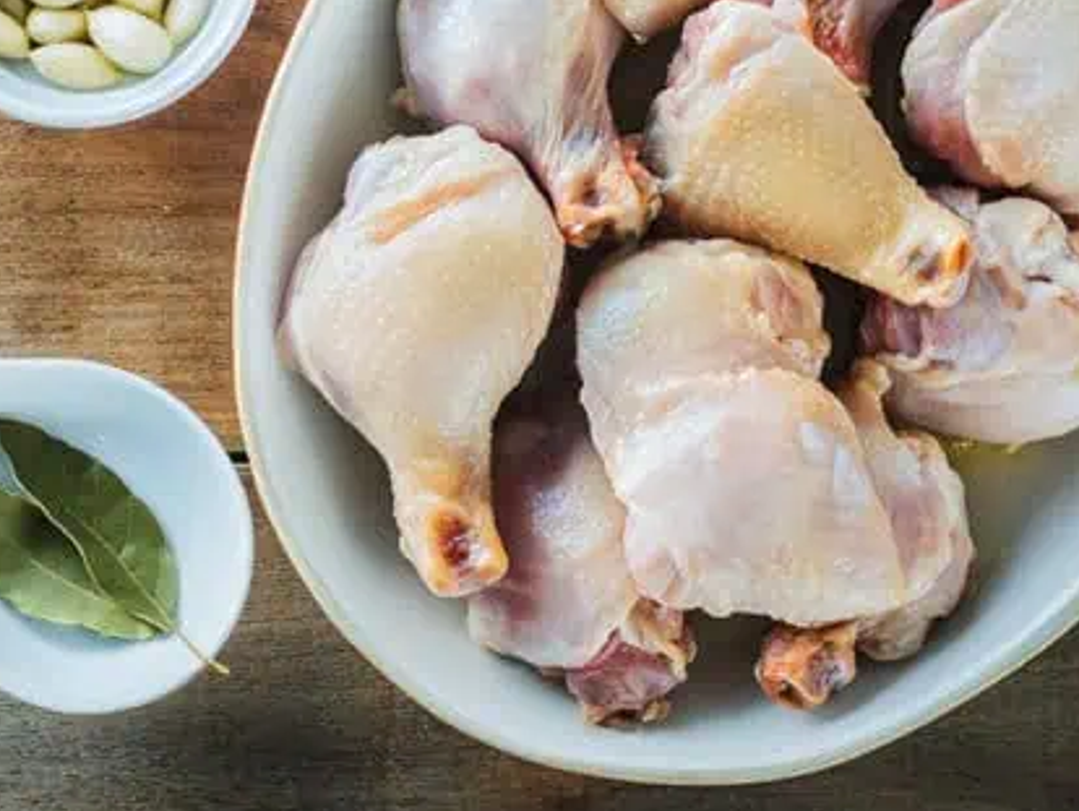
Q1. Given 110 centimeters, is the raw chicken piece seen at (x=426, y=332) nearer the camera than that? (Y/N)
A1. Y

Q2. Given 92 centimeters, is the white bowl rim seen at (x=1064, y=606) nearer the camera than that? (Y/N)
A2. Y

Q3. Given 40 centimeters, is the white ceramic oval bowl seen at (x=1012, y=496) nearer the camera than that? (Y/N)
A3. N

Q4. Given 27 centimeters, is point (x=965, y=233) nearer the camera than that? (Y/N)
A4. N

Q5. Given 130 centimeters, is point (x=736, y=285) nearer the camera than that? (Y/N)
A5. Y

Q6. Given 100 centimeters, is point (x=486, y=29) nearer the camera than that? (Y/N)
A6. Y

